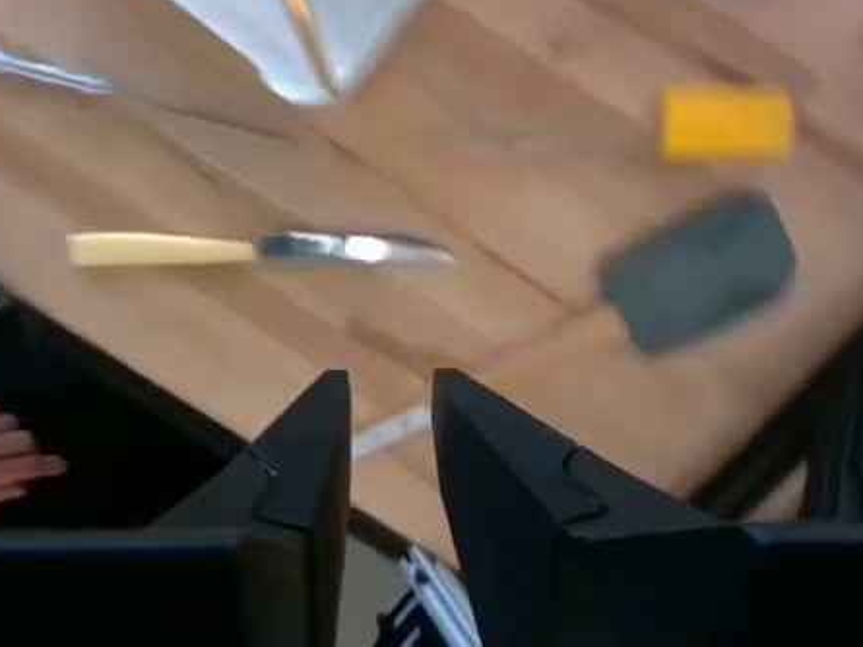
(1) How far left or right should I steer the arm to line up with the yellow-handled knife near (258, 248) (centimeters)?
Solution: 5.8 cm to the left
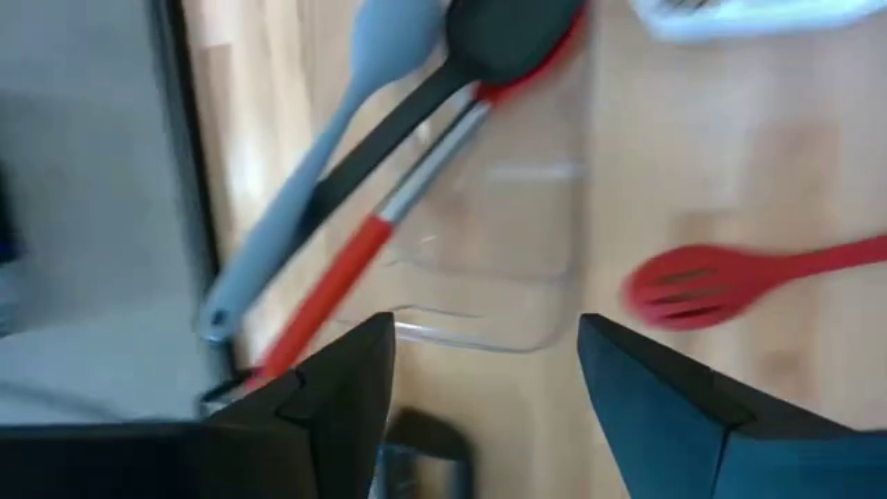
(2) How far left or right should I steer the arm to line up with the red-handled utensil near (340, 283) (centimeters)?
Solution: 7.4 cm to the left
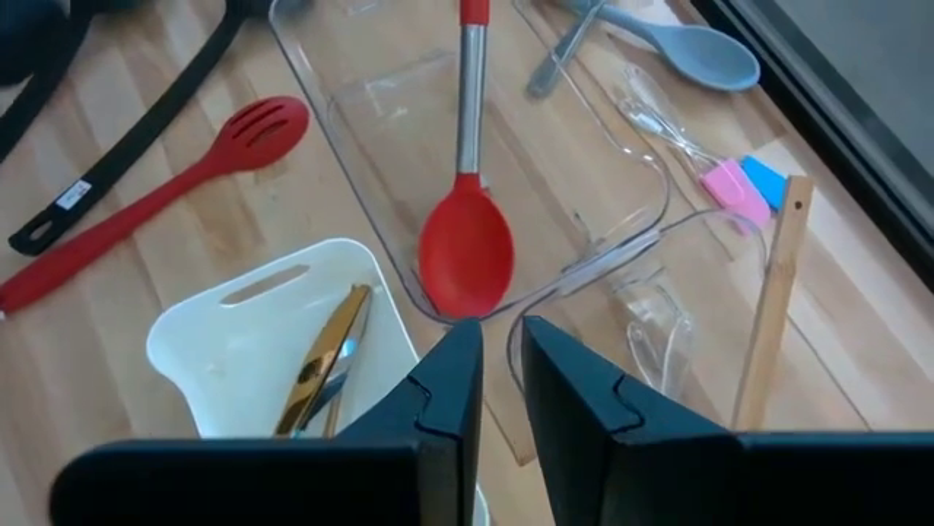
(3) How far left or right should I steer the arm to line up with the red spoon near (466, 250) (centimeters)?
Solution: 1.0 cm to the left
